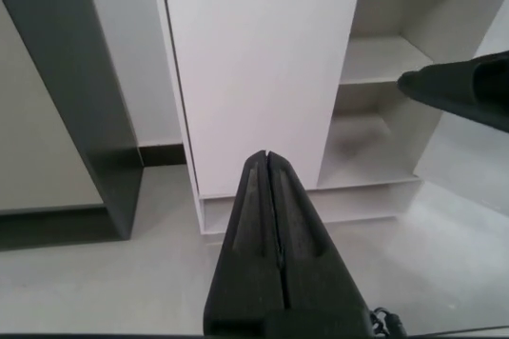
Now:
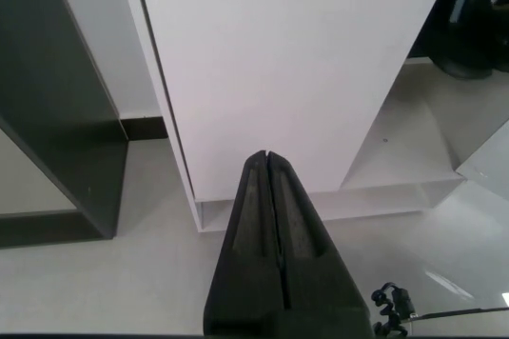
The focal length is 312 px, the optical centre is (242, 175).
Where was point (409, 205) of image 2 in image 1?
[383, 210]
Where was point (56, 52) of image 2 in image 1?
[99, 85]
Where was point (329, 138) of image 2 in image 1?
[302, 138]
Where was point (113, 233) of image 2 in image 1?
[129, 236]
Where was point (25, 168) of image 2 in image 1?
[71, 162]
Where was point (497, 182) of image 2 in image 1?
[444, 178]
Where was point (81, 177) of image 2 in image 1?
[108, 180]
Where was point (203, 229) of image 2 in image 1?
[205, 230]
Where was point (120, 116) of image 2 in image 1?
[138, 144]
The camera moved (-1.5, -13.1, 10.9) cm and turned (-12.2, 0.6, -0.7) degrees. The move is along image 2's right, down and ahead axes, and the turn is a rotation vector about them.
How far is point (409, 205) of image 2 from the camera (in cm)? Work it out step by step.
Match in image 1: (383, 210)
Lens distortion: small
With the camera's turn undone = (383, 210) rotated by (12.2, -0.6, 0.7) degrees = (379, 145)
Shift in y = 145 - 205 = -60 px
Pixels from centre = 145 - 175 = -30 px
Depth = (focal length · move down - pixels from centre · move ahead) / shift = (312 · (-13.1) - (-30) · 10.9) / (-60) = (-4087.2 - (-327)) / (-60) = -3760.2 / (-60) = 62.7 cm
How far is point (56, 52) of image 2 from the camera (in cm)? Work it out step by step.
Match in image 1: (99, 85)
Lens distortion: small
With the camera's turn undone = (99, 85) rotated by (12.2, -0.6, 0.7) degrees = (83, 4)
Shift in y = 4 - 52 = -48 px
Pixels from centre = 4 - 175 = -171 px
Depth = (focal length · move down - pixels from centre · move ahead) / shift = (312 · (-13.1) - (-171) · 10.9) / (-48) = (-4087.2 - (-1863.9)) / (-48) = -2223.3 / (-48) = 46.3 cm
